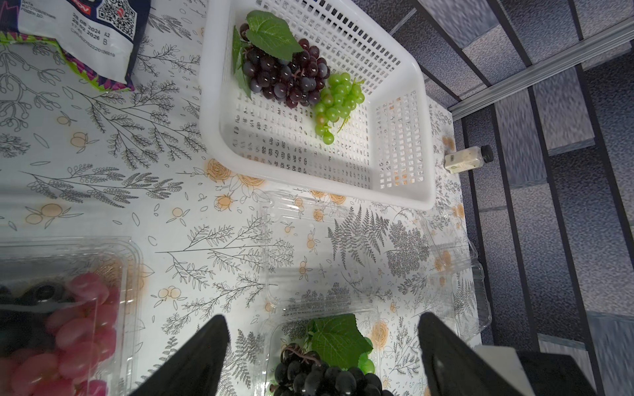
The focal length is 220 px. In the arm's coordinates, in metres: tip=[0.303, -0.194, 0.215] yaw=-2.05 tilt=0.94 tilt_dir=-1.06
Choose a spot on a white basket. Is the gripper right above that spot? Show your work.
White basket: pixel (395, 137)
Spot straight below the gripper: (213, 286)
Gap right in the image ≈ 0.275 m
Gap up in the image ≈ 0.235 m
Image right, in the arm's axes = (cos(yaw), sin(yaw)) = (cos(-2.05), sin(-2.05)) = (-0.461, -0.887)
Image up, in the arm's axes = (-sin(yaw), cos(yaw)) = (0.887, -0.461)
Move = gap right * image right + gap up * image up = 0.275 * (-0.461, -0.887) + 0.235 * (0.887, -0.461) = (0.082, -0.352) m
New position = tip + move = (0.303, -0.194) + (0.082, -0.352) = (0.385, -0.546) m
Distance to move = sqrt(0.082^2 + (-0.352)^2) = 0.361 m
Lined up (within 0.02 m)? 0.361 >= 0.02, so no
